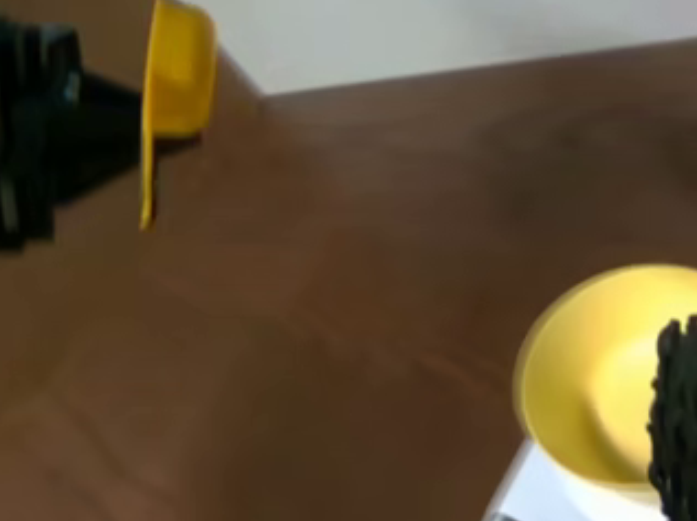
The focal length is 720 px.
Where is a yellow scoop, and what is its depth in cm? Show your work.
Location: (179, 84)
Opposite edges: (143, 111), (207, 118)
Span in pixels = √((207 − 143)² + (118 − 111)²) = 64 px
Real span ≈ 2.9 cm
Distance = focal length × real span ÷ span in pixels = 720 × 2.9 ÷ 64 = 32.6 cm
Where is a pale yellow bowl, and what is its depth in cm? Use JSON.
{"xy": [583, 372], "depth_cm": 39.2}
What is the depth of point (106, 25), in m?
1.03
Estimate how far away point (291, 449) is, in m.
0.58
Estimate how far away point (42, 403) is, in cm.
93.3
